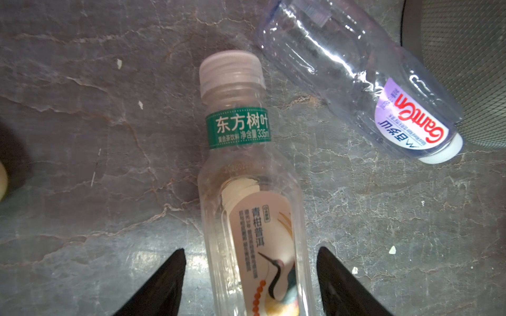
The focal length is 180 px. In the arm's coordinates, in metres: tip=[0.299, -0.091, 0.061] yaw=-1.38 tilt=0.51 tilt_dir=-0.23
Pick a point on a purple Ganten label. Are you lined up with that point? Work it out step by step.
Purple Ganten label: at (409, 117)
Going straight down, the gripper lands at: (235, 223)
Gap right in the image ≈ 0.109 m
Gap up in the image ≈ 0.075 m
Image right, in the arm's axes = (cos(yaw), sin(yaw)) = (cos(-1.38), sin(-1.38)) = (0.190, -0.982)
Image up, in the arm's axes = (-sin(yaw), cos(yaw)) = (0.982, 0.190)
Move = gap right × image right + gap up × image up = 0.109 × (0.190, -0.982) + 0.075 × (0.982, 0.190) = (0.094, -0.093) m
Target = tip + move = (0.299, -0.091) + (0.094, -0.093) = (0.393, -0.184) m
Length of the move = √(0.094² + (-0.093)²) = 0.132 m
Lined up (within 0.02 m)? 0.132 ≥ 0.02, so no
